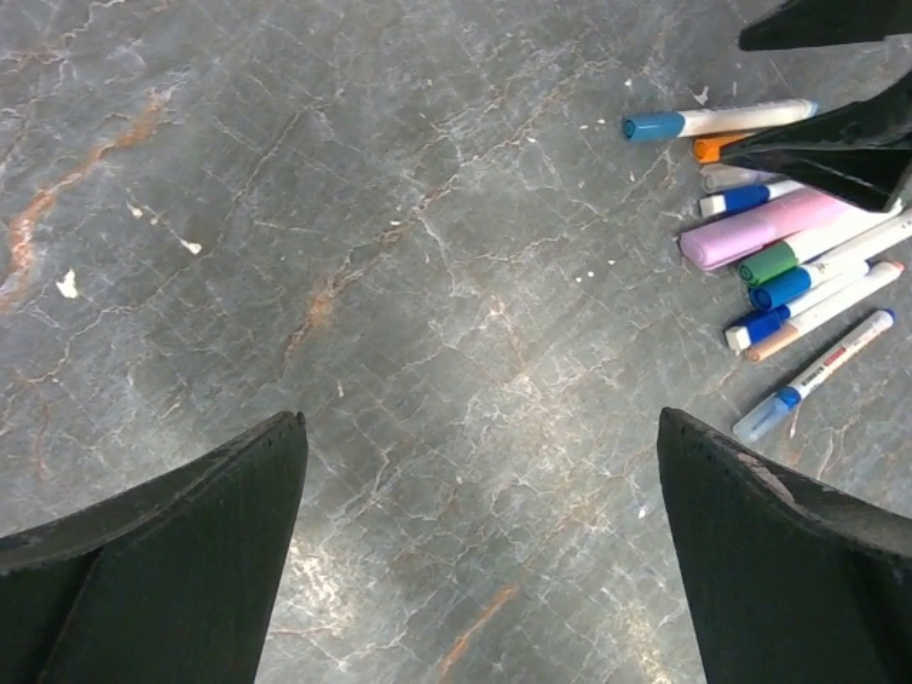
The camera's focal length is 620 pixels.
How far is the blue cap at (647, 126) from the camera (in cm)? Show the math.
True size ≈ 3.4 cm
Edge pixels: (621, 129), (684, 124)
Apparent size = sqrt((684 - 621)^2 + (129 - 124)^2) = 63 px
Depth = focal length * true size / apparent size = 620 * 3.4 / 63 = 33.5 cm
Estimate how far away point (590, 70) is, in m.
0.308
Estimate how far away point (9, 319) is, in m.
0.233
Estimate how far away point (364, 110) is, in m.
0.273
